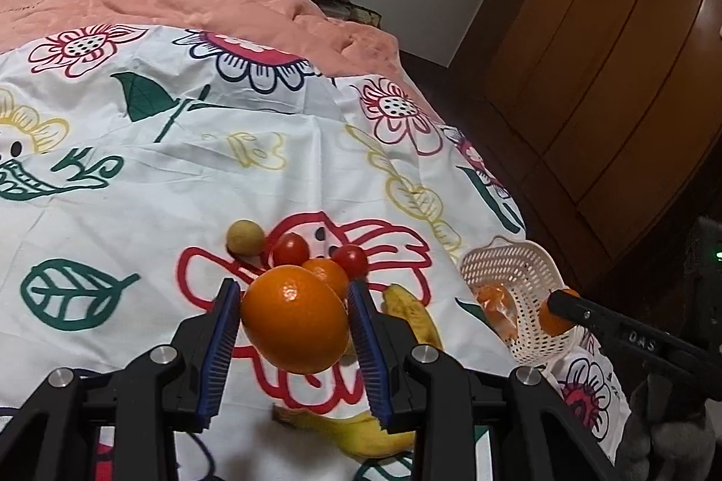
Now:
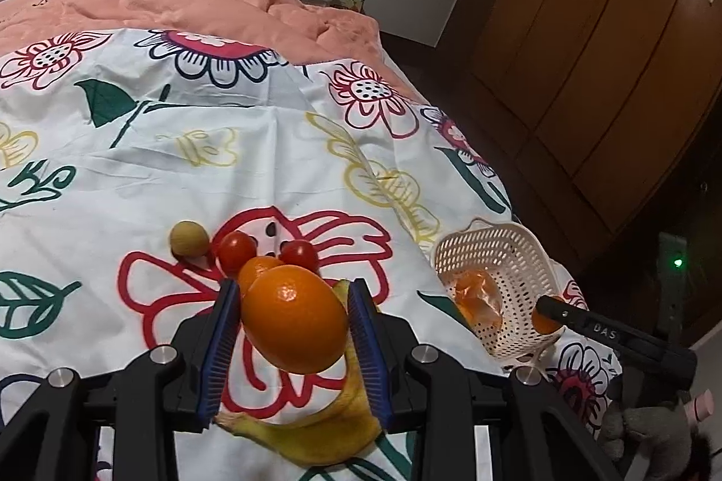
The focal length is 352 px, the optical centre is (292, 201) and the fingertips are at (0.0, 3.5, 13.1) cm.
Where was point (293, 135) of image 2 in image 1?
[335, 145]
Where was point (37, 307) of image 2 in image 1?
[94, 298]
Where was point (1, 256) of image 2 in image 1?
[52, 242]
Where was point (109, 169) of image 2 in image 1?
[159, 162]
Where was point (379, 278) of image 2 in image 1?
[421, 284]
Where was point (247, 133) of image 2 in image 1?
[293, 140]
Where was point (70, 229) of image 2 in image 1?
[123, 219]
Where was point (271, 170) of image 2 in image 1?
[318, 177]
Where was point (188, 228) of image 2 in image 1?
[247, 227]
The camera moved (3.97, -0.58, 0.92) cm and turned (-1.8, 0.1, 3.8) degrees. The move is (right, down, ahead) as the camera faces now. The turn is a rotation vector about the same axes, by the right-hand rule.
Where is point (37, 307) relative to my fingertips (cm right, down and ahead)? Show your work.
Match in image 1: (94, 298)
Lens distortion: too large to triangulate
Depth by eye ≈ 14.7 cm
Right of the camera ≈ -13.8 cm
Down from the camera ≈ 5.7 cm
Offset = (right, down, depth) - fingertips = (-13.8, 5.7, 14.7) - (0.0, 3.5, 13.1) = (-13.8, 2.2, 1.6) cm
Between the fingers? no
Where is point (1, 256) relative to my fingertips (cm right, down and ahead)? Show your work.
Match in image 1: (52, 242)
Lens distortion: too large to triangulate
Depth by eye ≈ 15.4 cm
Right of the camera ≈ -17.3 cm
Down from the camera ≈ 3.3 cm
Offset = (right, down, depth) - fingertips = (-17.3, 3.3, 15.4) - (0.0, 3.5, 13.1) = (-17.3, -0.2, 2.3) cm
Between the fingers? no
